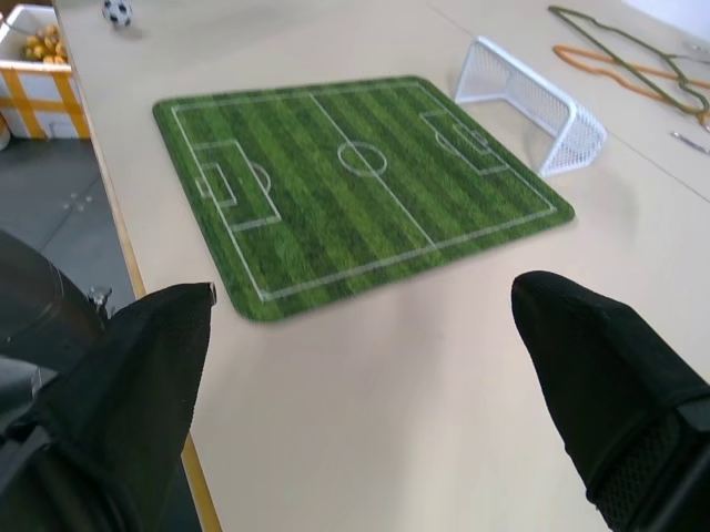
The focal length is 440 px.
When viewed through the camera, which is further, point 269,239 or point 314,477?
point 269,239

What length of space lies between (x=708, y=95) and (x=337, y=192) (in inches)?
19.49

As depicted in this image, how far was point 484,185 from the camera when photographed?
0.30 metres

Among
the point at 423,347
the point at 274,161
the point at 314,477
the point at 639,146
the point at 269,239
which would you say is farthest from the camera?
the point at 639,146

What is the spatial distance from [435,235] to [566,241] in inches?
3.55

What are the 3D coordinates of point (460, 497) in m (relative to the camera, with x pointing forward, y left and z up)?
(0.167, -0.043, -0.090)

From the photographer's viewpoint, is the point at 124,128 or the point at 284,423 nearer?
the point at 284,423

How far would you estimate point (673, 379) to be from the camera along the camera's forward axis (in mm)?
62

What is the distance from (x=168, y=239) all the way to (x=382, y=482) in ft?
0.52

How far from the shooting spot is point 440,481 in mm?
170

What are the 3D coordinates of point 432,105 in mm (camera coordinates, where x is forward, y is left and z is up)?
(369, -70, 134)

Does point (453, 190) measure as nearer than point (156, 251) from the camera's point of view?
No

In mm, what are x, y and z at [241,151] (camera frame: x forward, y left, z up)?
(287, 71, 74)

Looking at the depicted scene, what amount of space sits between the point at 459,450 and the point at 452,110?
28.5 centimetres

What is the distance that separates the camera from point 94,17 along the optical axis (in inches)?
15.06

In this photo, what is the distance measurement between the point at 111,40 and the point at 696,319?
0.47 m

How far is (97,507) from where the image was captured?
0.06 meters

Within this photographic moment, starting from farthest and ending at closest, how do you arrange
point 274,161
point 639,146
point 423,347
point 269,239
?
point 639,146, point 274,161, point 269,239, point 423,347

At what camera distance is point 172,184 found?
259 millimetres

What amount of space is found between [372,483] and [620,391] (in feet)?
0.40

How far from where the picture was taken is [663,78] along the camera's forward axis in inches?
20.16

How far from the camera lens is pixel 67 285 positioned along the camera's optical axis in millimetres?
484

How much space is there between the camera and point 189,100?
31.8 cm
